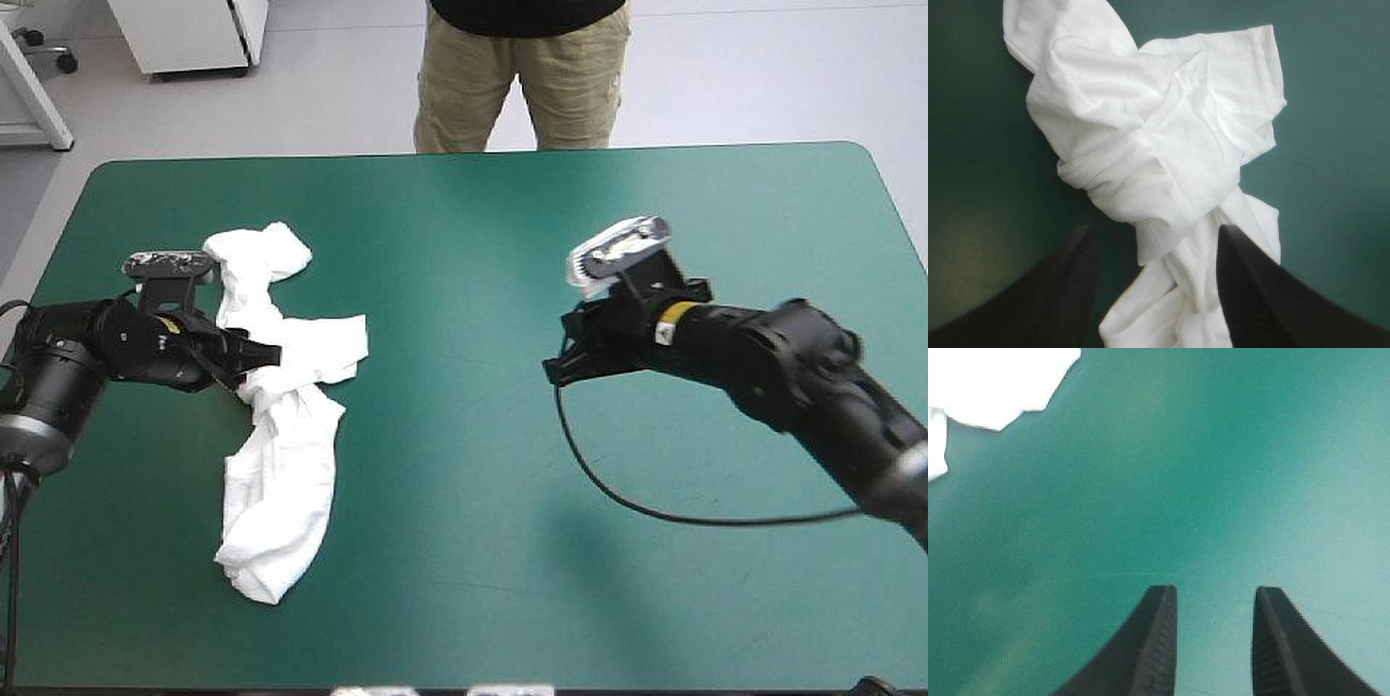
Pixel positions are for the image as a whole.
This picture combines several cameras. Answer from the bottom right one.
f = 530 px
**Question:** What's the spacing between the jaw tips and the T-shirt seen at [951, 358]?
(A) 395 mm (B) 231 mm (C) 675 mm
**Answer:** (A) 395 mm

